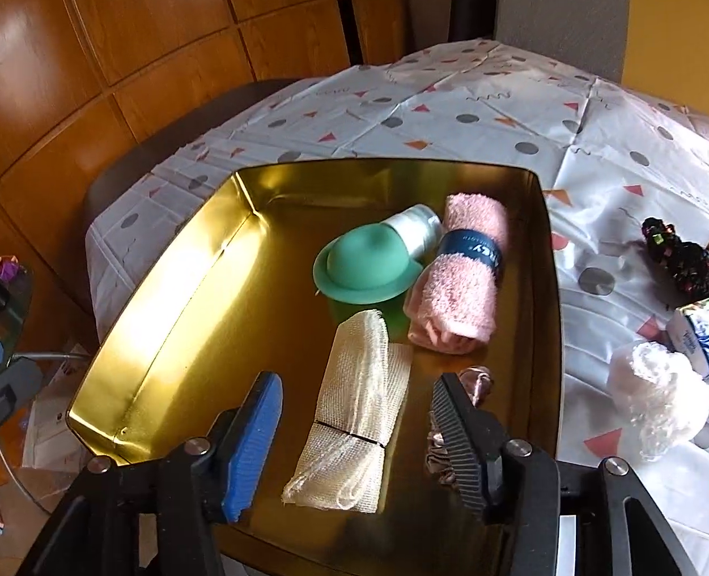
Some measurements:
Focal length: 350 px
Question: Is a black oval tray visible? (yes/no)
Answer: no

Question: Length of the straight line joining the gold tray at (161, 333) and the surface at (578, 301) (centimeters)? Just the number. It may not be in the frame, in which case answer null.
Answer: 32

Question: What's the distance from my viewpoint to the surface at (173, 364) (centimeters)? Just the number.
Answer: 24

